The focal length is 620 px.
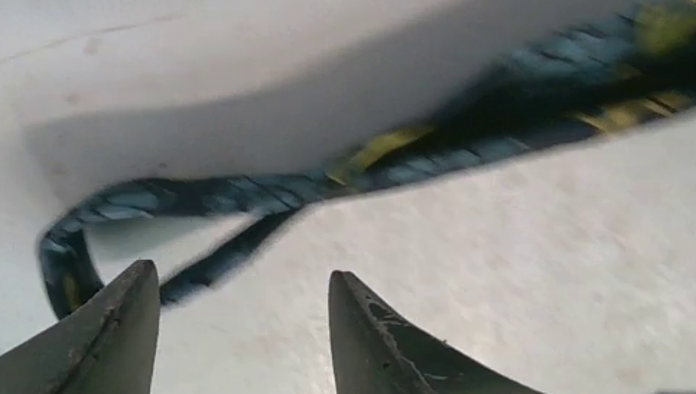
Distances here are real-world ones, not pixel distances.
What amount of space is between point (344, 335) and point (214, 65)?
109 millimetres

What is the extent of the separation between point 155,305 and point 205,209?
0.081 m

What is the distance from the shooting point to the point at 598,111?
217 millimetres

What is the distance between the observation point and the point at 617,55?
213mm

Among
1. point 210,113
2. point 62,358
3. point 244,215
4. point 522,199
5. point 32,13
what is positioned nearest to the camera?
point 62,358

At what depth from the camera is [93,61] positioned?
18.7cm

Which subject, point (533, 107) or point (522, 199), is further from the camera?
point (522, 199)

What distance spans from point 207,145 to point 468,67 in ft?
0.297

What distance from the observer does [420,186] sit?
0.235 meters

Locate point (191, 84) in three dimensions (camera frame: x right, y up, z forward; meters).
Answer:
(-0.051, 0.037, 0.197)

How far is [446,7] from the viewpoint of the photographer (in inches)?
7.93

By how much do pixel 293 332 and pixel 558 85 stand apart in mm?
138

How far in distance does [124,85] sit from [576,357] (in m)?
0.232

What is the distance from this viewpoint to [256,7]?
189 millimetres

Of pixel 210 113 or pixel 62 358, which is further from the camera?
pixel 210 113

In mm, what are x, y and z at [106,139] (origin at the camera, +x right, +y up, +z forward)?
(-82, 20, 201)

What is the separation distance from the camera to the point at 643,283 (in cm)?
28.2

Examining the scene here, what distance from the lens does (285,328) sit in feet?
0.853

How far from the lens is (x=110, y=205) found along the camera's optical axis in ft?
0.686

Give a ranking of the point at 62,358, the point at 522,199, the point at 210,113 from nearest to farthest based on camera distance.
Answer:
the point at 62,358 → the point at 210,113 → the point at 522,199

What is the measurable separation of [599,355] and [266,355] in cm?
15.3

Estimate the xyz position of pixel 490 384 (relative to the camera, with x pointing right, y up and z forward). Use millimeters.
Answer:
(18, -24, 83)
